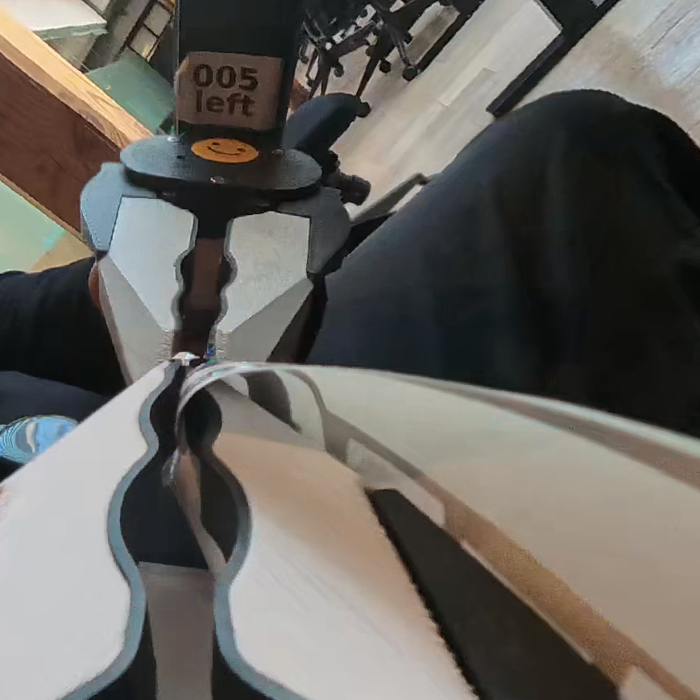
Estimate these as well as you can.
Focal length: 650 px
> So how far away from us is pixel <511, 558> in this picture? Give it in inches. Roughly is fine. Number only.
4
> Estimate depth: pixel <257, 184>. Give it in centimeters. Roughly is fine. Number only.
23
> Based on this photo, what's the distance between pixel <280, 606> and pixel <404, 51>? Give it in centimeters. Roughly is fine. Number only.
360
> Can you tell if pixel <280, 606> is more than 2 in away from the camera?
Yes
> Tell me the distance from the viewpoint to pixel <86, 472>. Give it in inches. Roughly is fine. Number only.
4
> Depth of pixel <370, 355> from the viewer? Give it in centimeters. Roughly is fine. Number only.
38
